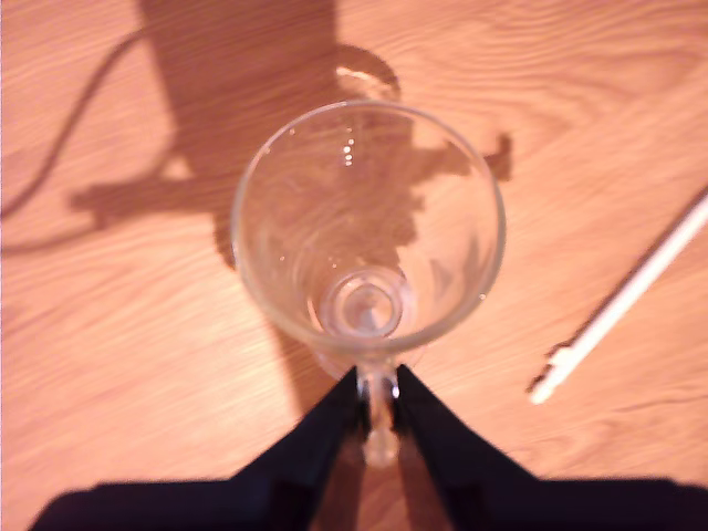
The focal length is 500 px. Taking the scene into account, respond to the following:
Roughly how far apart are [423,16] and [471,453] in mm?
204

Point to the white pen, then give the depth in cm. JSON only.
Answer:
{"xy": [631, 292], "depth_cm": 25.4}

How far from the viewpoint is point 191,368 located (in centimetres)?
24.1

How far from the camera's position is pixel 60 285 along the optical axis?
22.8 centimetres

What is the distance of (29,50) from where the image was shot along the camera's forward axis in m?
0.211

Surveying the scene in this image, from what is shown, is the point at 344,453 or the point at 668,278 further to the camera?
the point at 668,278

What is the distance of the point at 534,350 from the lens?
0.260 meters

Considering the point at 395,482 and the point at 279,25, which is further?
the point at 395,482

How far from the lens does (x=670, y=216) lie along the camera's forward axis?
256 millimetres

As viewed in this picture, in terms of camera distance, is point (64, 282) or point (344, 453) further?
point (64, 282)

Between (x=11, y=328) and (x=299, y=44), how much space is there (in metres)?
0.183

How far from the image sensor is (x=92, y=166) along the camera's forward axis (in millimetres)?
222

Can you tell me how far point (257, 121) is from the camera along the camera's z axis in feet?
0.742

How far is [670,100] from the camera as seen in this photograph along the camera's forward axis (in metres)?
0.245

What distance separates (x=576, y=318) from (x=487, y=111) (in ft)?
0.377

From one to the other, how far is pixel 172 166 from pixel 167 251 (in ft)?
0.127

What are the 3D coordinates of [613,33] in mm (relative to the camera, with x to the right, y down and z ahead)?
(116, -114, 237)

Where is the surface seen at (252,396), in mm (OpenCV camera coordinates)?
(-56, 60, 247)
